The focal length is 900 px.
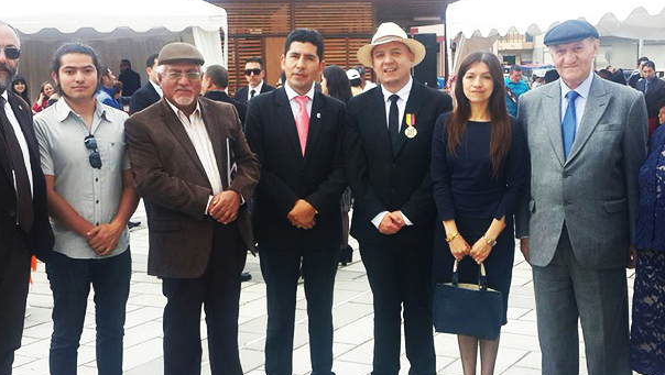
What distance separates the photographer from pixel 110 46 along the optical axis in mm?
16265

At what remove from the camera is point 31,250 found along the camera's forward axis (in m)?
3.72

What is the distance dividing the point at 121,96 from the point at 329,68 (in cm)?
793

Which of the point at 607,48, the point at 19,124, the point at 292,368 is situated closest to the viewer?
the point at 19,124

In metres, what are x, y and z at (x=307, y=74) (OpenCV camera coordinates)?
(-0.12, -0.54, 4.31)

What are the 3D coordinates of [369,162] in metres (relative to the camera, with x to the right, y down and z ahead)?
(0.18, -0.12, 4.27)

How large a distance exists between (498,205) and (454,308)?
50 cm

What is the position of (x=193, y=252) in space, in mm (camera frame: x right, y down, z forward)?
(-613, 287, 3996)

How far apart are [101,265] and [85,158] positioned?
18.9 inches

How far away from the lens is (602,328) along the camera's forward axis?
3.84 meters

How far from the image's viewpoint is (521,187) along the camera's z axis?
3942mm

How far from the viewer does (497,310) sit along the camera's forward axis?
3.88 meters

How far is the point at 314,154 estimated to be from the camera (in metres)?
4.28

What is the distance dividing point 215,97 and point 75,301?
3197 millimetres

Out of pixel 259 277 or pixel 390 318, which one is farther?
pixel 259 277

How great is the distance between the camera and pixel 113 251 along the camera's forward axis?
3.98m

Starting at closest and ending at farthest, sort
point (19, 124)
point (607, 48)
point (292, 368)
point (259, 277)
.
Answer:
point (19, 124)
point (292, 368)
point (259, 277)
point (607, 48)

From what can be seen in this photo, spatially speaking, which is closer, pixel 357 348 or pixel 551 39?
pixel 551 39

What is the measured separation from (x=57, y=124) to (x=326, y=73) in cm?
363

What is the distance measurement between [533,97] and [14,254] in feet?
7.54

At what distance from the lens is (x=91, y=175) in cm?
395

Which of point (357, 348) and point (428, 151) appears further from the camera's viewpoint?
point (357, 348)

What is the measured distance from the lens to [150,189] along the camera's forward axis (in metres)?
3.87
